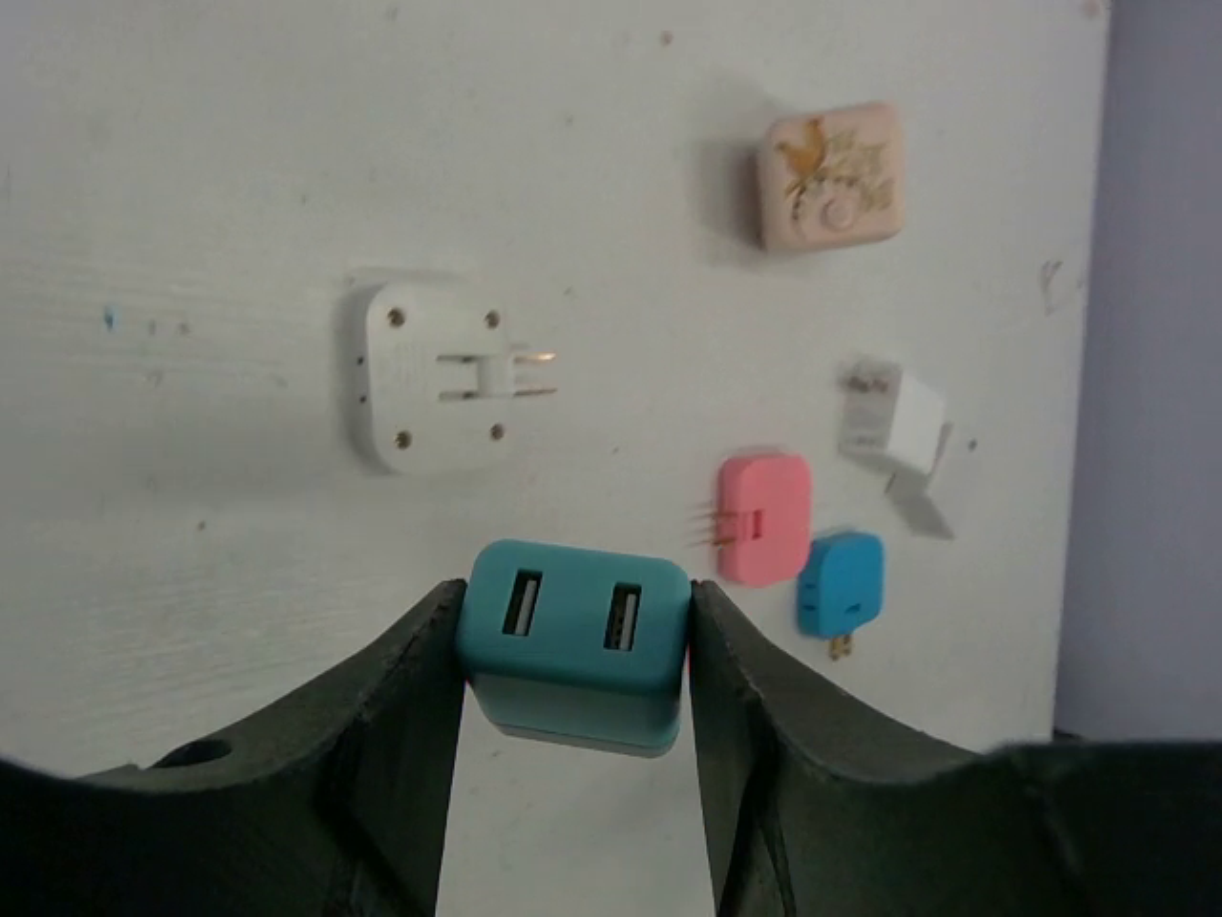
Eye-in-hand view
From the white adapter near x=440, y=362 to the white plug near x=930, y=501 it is 33.0 cm.
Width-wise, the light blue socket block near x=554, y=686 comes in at 3.8 cm.
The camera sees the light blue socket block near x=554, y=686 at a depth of 12.4 cm.
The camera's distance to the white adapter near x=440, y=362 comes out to 25.1 cm.
